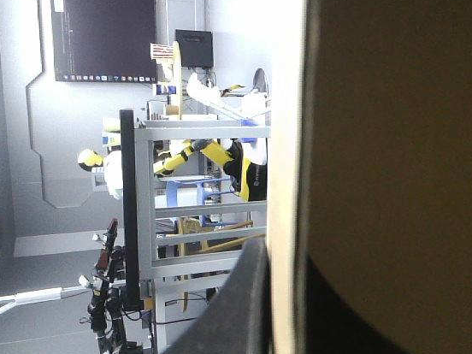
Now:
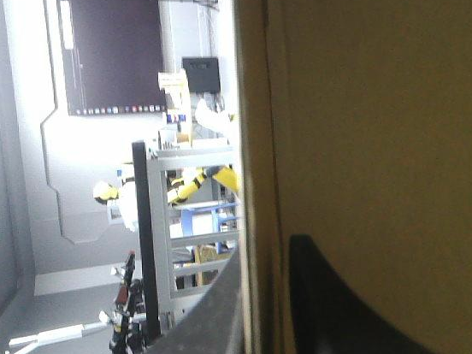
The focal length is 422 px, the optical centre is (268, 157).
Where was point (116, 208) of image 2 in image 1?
[101, 175]
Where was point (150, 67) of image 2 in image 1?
[143, 38]
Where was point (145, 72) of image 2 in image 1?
[137, 42]
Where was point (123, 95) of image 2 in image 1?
[113, 63]
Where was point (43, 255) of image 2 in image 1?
[24, 219]
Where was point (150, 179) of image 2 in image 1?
[137, 149]
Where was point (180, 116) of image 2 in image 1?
[171, 88]
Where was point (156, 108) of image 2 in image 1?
[146, 79]
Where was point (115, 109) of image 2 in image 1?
[103, 77]
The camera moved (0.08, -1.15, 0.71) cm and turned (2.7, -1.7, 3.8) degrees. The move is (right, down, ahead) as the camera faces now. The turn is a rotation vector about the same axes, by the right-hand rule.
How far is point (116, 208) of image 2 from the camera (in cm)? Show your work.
In image 1: (101, 175)
Lens distortion: small
With the camera's turn undone = (101, 175) rotated by (-2.7, 1.7, -3.8) degrees = (117, 205)
Shift in y = 205 - 208 = -3 px, too small to triangulate
Estimated depth ≈ 264.5 cm
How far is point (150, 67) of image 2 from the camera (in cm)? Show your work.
In image 1: (143, 38)
Lens distortion: small
With the camera's turn undone = (143, 38) rotated by (-2.7, 1.7, -3.8) degrees = (151, 68)
Shift in x = 151 - 150 = 1 px, too small to triangulate
Estimated depth ≈ 568.4 cm
